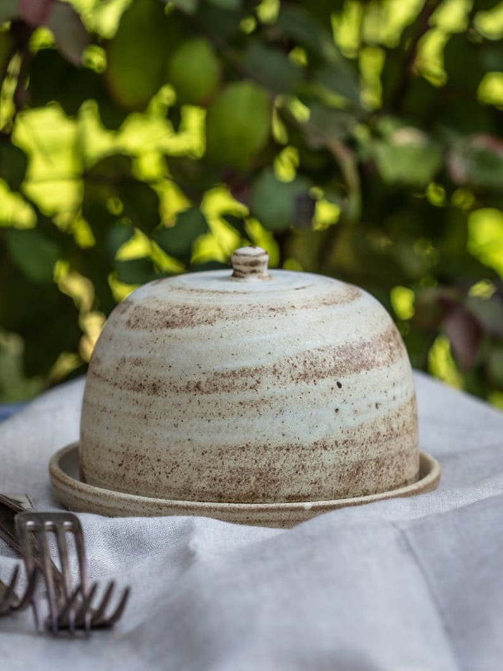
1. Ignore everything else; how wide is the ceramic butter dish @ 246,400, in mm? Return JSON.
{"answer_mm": 132}
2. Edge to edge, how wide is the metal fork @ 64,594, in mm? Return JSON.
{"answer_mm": 22}
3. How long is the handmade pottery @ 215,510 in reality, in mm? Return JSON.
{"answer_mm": 148}
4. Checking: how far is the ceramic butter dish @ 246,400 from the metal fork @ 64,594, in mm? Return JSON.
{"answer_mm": 117}
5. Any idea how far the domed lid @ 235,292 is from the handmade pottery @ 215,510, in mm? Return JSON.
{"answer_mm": 92}
